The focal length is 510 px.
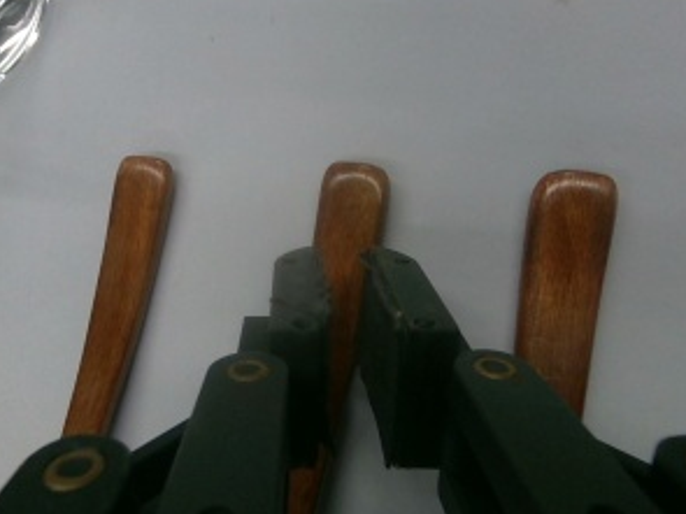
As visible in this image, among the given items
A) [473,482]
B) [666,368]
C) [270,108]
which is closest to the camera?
[473,482]

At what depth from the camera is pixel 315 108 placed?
0.130 meters

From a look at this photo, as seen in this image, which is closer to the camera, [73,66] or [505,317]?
[505,317]

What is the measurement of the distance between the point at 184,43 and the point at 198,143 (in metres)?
0.032

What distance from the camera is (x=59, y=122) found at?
145 mm

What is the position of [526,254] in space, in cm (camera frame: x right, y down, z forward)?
(3.8, 0.0, 11.0)

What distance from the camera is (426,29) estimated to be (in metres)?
0.128

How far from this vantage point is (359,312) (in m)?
0.094

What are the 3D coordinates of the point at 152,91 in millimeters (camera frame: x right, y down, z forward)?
(-55, -48, 141)

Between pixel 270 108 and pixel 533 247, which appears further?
pixel 270 108

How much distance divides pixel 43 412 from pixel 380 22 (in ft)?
0.449

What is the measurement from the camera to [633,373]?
106 mm

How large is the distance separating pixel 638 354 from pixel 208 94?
0.120m

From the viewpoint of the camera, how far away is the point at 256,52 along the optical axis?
0.447 feet

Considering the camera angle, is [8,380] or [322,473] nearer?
[322,473]

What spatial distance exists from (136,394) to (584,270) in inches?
4.24

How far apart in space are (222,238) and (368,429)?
0.192 feet

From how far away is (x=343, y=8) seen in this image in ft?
0.438

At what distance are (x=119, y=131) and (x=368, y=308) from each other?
0.097 metres

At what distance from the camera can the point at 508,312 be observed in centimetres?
11.2

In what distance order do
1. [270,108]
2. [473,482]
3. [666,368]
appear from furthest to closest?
1. [270,108]
2. [666,368]
3. [473,482]

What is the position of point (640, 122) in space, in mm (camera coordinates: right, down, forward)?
(64, -29, 115)

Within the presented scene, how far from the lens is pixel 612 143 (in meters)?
0.115
